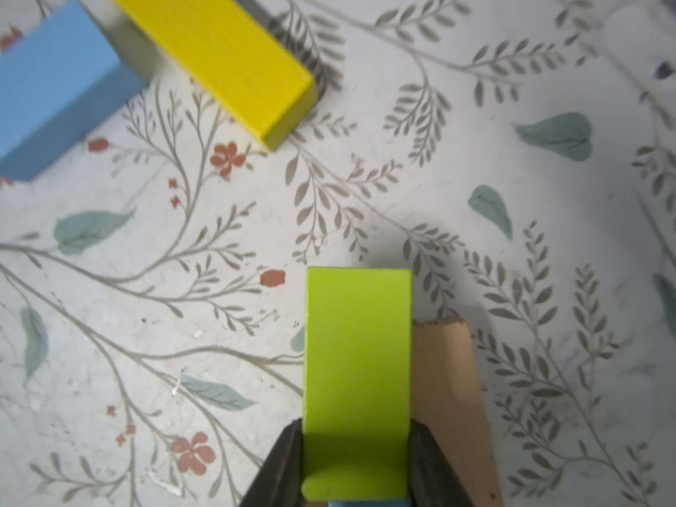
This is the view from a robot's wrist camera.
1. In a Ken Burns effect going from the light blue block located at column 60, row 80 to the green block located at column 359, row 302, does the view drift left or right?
Right.
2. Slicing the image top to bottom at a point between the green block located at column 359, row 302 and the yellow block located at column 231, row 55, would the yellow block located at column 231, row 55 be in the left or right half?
Left.
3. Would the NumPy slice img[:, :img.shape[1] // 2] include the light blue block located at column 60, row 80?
Yes.
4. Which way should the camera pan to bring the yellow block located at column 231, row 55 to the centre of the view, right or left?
Left.
